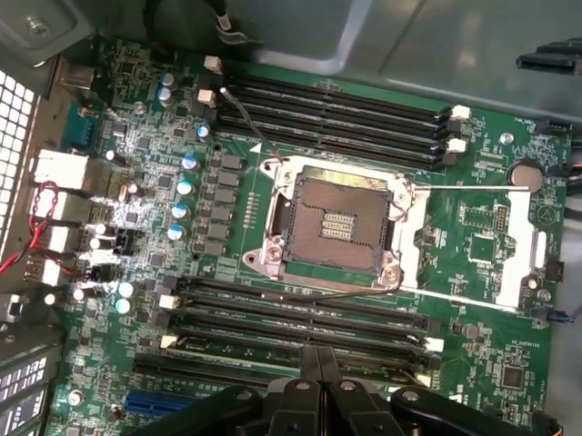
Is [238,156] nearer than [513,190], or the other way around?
[513,190]

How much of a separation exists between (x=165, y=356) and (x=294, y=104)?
0.17m

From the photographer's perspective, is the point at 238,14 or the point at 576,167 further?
the point at 576,167

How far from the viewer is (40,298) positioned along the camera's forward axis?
19.6 centimetres

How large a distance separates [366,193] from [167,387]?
0.530 feet

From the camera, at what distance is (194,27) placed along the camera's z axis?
198 millimetres

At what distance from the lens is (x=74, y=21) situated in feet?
0.51

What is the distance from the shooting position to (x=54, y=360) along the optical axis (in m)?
0.19

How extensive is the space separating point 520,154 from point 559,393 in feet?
0.50

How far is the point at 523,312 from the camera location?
0.717 feet

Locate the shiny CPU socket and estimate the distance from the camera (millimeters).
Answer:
(331, 222), 215 millimeters

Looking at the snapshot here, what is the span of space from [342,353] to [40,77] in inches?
8.52

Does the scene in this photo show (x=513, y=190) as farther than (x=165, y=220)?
No

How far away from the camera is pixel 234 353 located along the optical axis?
0.19m

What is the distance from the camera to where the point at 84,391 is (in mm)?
200

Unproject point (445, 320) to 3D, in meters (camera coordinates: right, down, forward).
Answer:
(0.094, 0.060, 0.216)

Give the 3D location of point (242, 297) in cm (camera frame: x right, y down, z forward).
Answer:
(-2.8, 4.4, 20.8)

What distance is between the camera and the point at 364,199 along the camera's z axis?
0.712 feet
